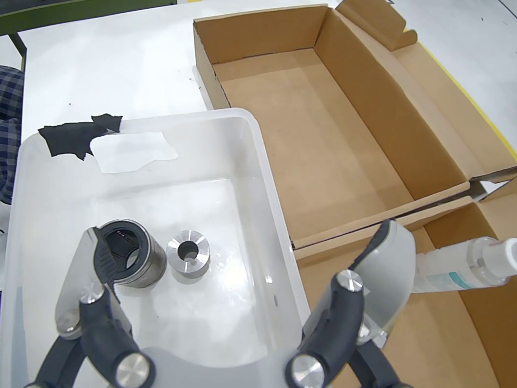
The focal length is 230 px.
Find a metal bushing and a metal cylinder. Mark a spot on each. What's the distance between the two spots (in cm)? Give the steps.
Metal bushing: at (187, 251), depth ~ 21.7 cm
Metal cylinder: at (140, 258), depth ~ 18.4 cm
Gap across the image ~ 3.2 cm
Depth gap = 21.7 - 18.4 = 3.3 cm
Straight-line distance = sqrt(gap across the image**2 + depth gap**2) = sqrt(3.2**2 + 3.3**2) = 4.6 cm
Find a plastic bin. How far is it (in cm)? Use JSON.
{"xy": [248, 306], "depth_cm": 23.8}
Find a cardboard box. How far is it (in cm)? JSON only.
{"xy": [369, 135], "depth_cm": 32.1}
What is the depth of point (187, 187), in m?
0.283
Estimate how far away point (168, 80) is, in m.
0.349
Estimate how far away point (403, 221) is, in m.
0.205
